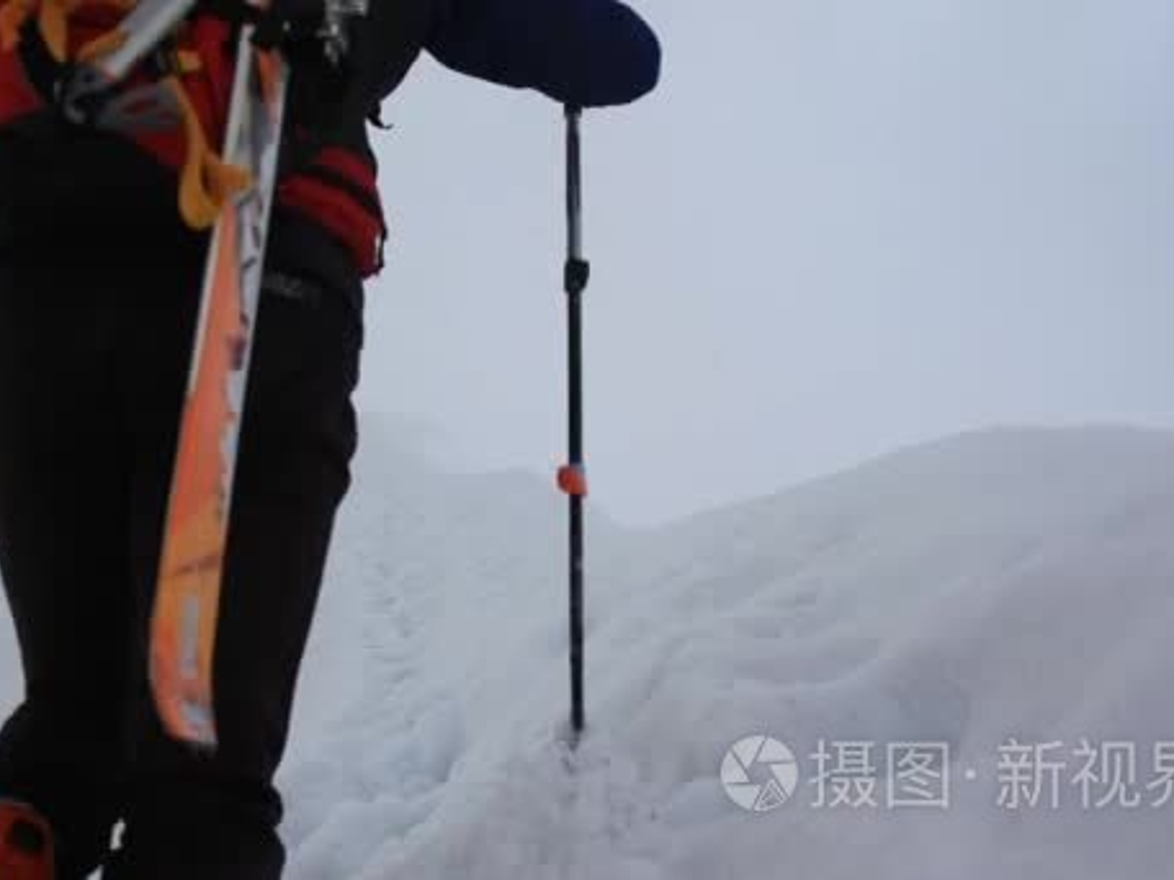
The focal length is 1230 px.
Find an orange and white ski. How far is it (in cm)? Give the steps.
Location: (217, 412)
Edges: (176, 737), (248, 27)
Size in the image = sqrt((248 - 176)**2 + (737 - 27)**2) = 714 px
Actual size ~ 90.0 cm
Depth = focal length * actual size / size in the image = 1230 * 90.0 / 714 = 155.0 cm
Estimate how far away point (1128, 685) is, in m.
2.282
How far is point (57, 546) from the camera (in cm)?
182.5
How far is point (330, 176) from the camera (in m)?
1.930
